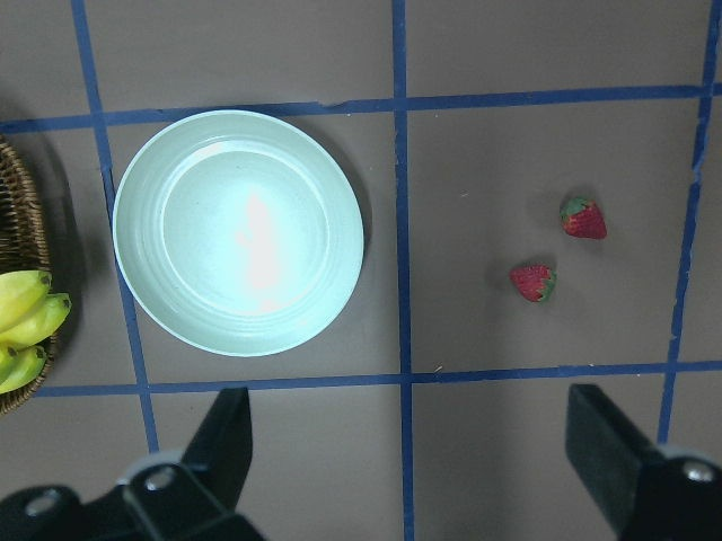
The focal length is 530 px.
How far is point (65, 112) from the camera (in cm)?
41.5
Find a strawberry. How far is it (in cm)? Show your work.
Pixel: (582, 220)
Edges: (562, 218), (602, 218)
Apparent size = 602 − 562 = 40 px
Physical size ≈ 3.0 cm
Distance = focal length × physical size ÷ apparent size = 530 × 3.0 ÷ 40 = 39.8 cm
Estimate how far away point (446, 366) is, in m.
0.474
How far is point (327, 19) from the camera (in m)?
0.396
